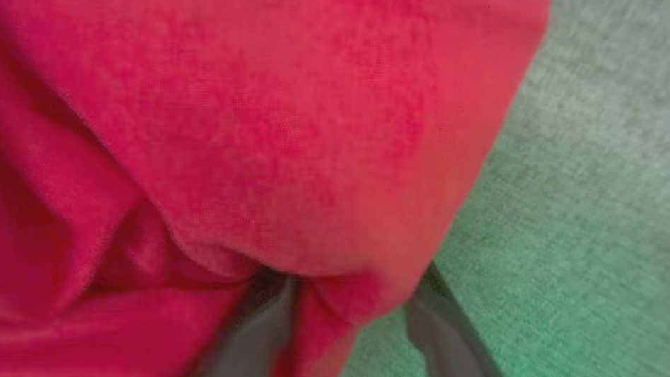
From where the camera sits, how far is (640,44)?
60 mm

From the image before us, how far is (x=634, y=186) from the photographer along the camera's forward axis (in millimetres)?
65

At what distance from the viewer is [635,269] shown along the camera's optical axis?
69 mm

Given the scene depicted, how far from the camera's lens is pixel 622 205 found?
6.7cm

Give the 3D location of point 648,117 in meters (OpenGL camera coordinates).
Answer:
(0.058, 0.013, -0.062)

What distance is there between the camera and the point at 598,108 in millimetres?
65

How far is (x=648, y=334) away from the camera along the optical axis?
0.232ft

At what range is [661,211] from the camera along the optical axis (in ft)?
0.21

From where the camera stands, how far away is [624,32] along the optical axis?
6.0 cm

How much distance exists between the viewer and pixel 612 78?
6.2 cm
